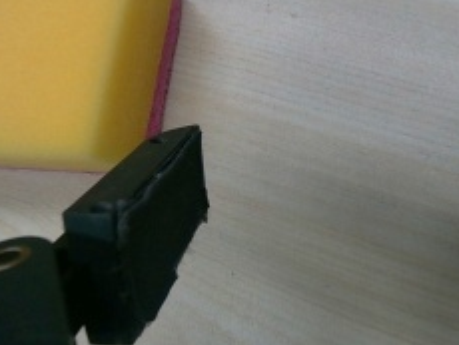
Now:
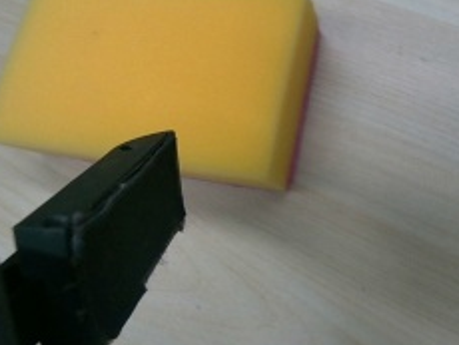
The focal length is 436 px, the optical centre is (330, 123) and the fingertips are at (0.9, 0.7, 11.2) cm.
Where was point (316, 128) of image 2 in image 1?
[180, 102]
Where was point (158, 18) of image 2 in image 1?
out of view
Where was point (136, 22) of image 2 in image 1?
out of view
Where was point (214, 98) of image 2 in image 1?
[37, 73]
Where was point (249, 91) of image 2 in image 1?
[74, 60]
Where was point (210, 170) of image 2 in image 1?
[35, 154]
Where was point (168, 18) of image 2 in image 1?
out of view
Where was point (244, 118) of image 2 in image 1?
[68, 92]
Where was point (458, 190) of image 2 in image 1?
[333, 153]
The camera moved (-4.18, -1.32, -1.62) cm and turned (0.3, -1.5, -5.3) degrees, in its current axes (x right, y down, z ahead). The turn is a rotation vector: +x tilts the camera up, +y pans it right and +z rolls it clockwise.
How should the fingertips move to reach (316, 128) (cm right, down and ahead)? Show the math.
Same point in image 1: (180, 102)
Lens distortion: small
With the camera's turn undone = (180, 102) rotated by (-0.3, 1.5, 5.3) degrees = (195, 91)
Parallax in x = 195 − 316 = -121 px
Pixels from centre = 195 − 330 = -135 px
Depth = (focal length × move right − pixels from centre × move ahead) / parallax = (436 × (-4.18) − (-135) × (-1.62)) / (-121) = (-1822.48 − 218.7) / (-121) = -2041.18 / (-121) = 16.9 cm
Right of the camera = (x − centre x) × depth / focal length = (316 − 330) × 16.9 / 436 = -0.5 cm
Down from the camera = (y − centre y) × depth / focal length = (128 − 123) × 16.9 / 436 = 0.2 cm
Offset = (right, down, depth) − fingertips = (-0.5, 0.2, 16.9) − (0.9, 0.7, 11.2) = (-1.4, -0.5, 5.7) cm
Between the fingers? no
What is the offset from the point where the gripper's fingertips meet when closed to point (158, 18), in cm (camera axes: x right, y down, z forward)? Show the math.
Same point in image 1: out of view, so can't triangulate
Depth by eye ≈ 15.2 cm
Right of the camera = (x − centre x) × depth / focal length = (158 − 330) × 15.2 / 436 = -6.0 cm
Down from the camera = (y − centre y) × depth / focal length = (18 − 123) × 15.2 / 436 = -3.7 cm
Offset = (right, down, depth) − fingertips = (-6.0, -3.7, 15.2) − (0.9, 0.7, 11.2) = (-6.9, -4.4, 4.0) cm
Between the fingers? no
